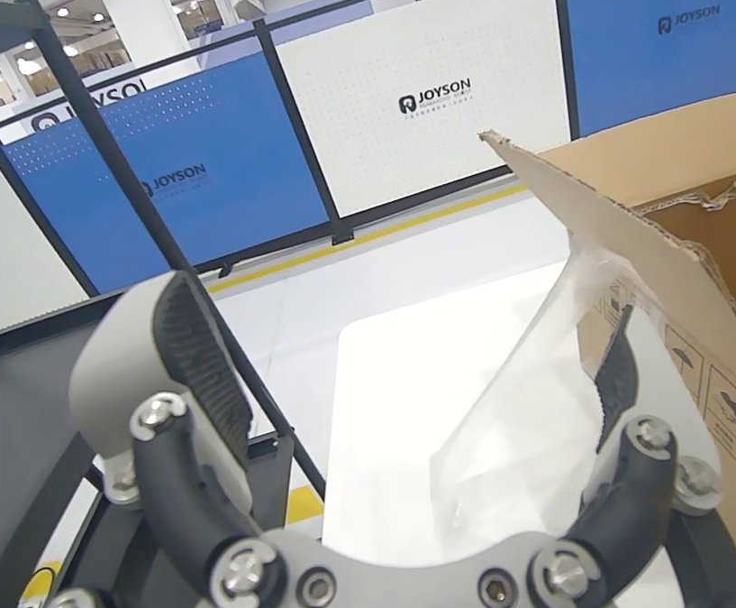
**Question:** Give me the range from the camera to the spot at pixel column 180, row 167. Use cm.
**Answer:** Roughly 231.8 centimeters from the viewpoint.

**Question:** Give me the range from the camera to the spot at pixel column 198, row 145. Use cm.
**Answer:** Roughly 226.9 centimeters from the viewpoint.

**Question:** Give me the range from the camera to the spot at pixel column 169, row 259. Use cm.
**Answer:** Roughly 60.8 centimeters from the viewpoint.

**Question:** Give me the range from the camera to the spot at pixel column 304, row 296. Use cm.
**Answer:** Roughly 216.2 centimeters from the viewpoint.

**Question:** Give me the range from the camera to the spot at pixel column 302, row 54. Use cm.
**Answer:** Roughly 208.7 centimeters from the viewpoint.

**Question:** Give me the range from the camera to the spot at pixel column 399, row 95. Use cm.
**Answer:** Roughly 220.7 centimeters from the viewpoint.

